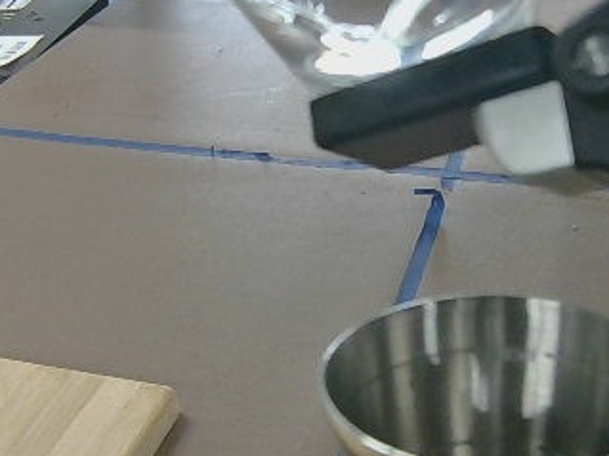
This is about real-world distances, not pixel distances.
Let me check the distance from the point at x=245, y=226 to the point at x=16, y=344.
5.9 in

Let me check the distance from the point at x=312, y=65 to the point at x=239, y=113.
22.7 in

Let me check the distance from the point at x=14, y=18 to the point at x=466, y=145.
38.9 in

